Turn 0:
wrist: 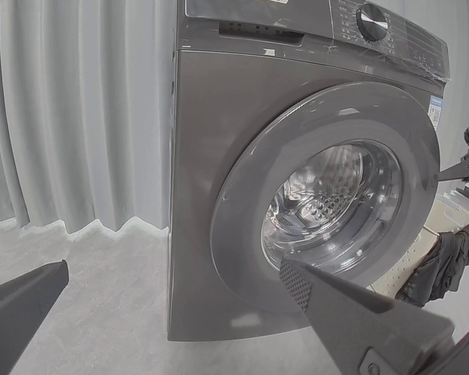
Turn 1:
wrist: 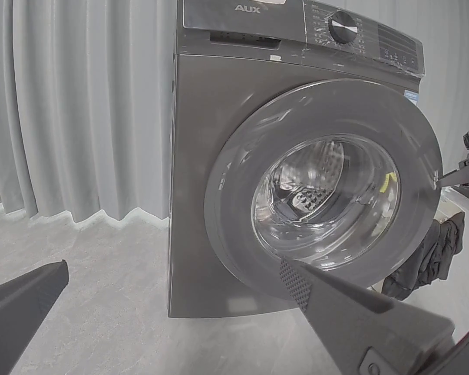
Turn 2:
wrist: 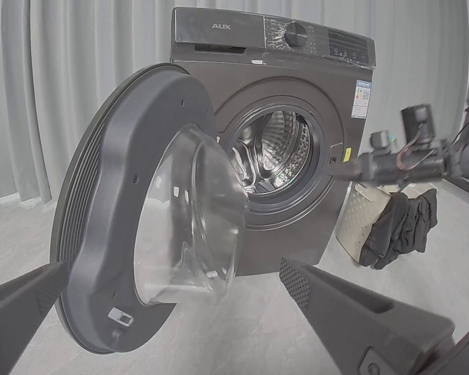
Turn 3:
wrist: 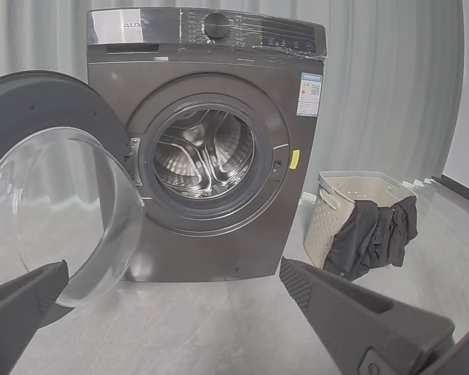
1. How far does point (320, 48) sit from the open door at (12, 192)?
around 0.692 metres
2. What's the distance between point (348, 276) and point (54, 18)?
around 1.638 metres
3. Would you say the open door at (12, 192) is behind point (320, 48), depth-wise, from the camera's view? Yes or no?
no
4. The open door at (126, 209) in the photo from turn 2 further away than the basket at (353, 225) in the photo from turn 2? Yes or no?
no
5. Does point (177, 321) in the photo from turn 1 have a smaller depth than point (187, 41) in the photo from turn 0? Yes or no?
no
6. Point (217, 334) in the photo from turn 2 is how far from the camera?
around 0.640 metres
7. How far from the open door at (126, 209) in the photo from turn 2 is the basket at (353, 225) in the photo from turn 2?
around 1.047 metres
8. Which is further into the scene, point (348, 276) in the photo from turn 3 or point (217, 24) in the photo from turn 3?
point (348, 276) in the photo from turn 3
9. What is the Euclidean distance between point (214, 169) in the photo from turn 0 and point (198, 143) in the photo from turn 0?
around 0.049 metres
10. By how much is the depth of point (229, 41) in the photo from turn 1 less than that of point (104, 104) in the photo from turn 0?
0.336 metres
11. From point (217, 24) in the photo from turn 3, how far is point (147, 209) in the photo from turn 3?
around 0.506 metres
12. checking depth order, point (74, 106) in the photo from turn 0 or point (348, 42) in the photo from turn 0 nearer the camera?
point (348, 42) in the photo from turn 0
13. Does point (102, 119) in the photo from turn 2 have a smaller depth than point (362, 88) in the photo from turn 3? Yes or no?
yes
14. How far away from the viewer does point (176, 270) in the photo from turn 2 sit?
around 0.254 metres
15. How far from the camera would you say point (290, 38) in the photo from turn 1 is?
around 0.336 metres
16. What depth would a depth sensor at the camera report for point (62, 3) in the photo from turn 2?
around 0.570 metres
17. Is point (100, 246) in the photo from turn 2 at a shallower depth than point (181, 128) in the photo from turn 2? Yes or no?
yes
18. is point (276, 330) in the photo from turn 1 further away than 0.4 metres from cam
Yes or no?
yes
